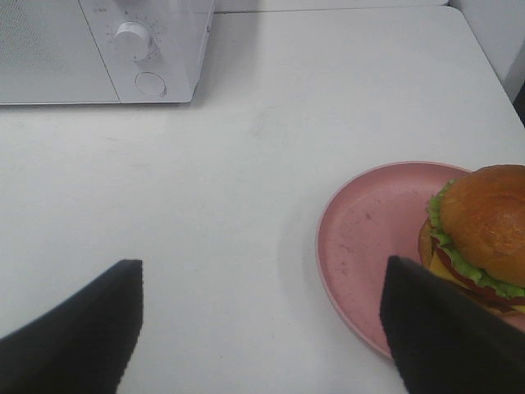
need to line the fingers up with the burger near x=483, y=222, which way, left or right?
right
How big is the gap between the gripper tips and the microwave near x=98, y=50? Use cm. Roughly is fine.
43 centimeters
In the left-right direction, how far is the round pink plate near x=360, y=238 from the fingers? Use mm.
98 millimeters to the right
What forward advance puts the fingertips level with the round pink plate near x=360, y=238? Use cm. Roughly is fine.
24 centimeters
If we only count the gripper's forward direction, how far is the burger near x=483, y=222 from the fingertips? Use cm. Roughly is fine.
14 centimeters
